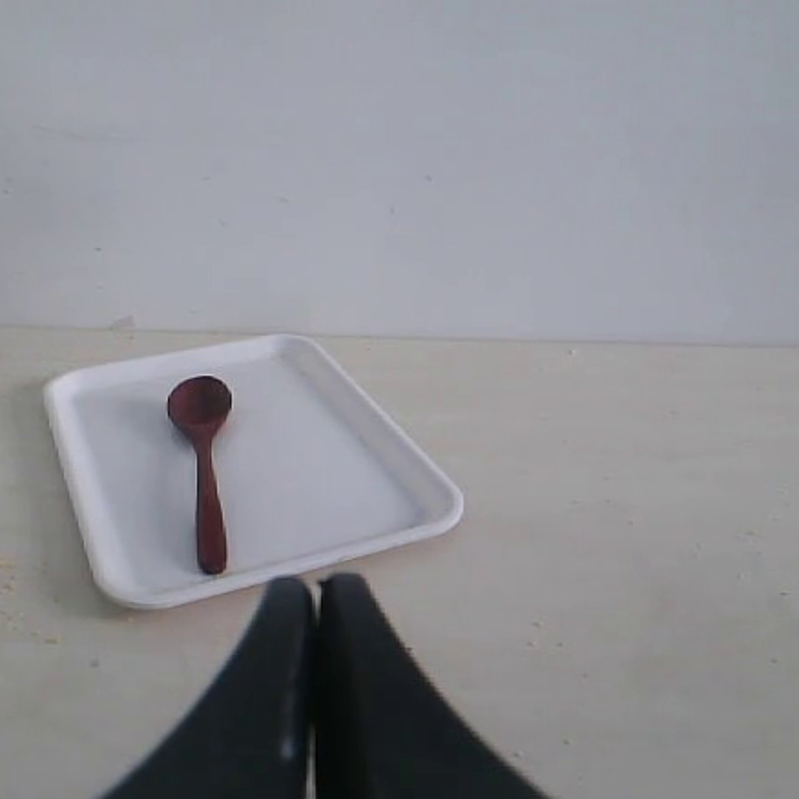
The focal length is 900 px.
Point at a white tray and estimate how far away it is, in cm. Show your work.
Position in the image: (323, 484)
Edge pixels: (73, 502), (390, 420)
Size in the image = sqrt((390 - 73)^2 + (502 - 420)^2) = 327 px
Actual size ≈ 19.6 cm
Depth = focal length * actual size / size in the image = 900 * 19.6 / 327 = 53.9 cm
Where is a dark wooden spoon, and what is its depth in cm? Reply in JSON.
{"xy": [203, 400], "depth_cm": 57.5}
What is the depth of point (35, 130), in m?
0.638
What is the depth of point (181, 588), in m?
0.435
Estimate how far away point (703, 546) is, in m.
0.465
